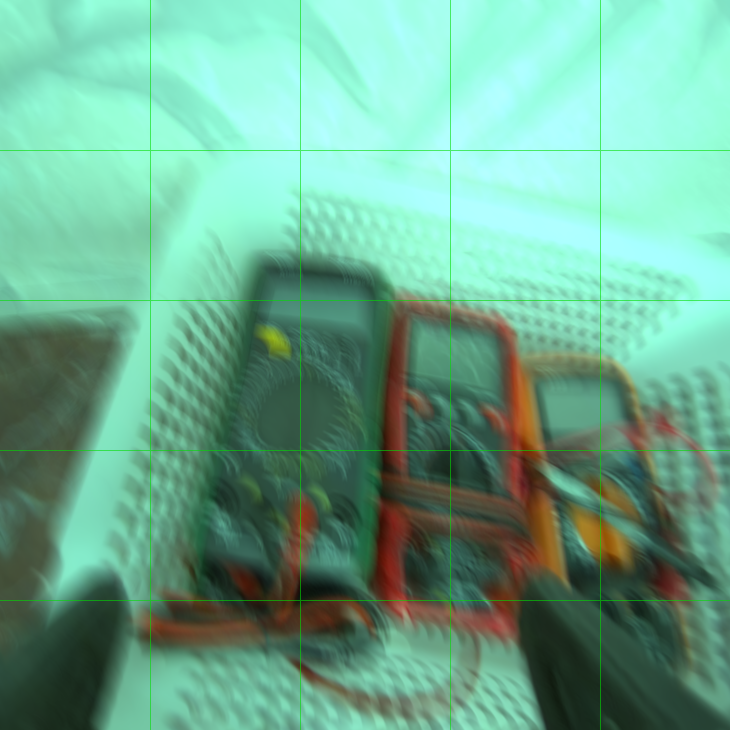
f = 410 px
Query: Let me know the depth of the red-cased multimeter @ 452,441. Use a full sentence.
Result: The distance from the camera to the red-cased multimeter @ 452,441 is 0.229 m.
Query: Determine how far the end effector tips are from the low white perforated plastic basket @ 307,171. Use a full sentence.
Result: The separation between the fingertips and the low white perforated plastic basket @ 307,171 measures 0.201 m.
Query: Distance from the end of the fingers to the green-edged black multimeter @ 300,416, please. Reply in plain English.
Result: Distance from the fingertips to the green-edged black multimeter @ 300,416: 0.113 m.
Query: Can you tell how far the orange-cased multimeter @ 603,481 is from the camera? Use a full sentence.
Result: The z-distance from the camera to the orange-cased multimeter @ 603,481 is 0.243 m.
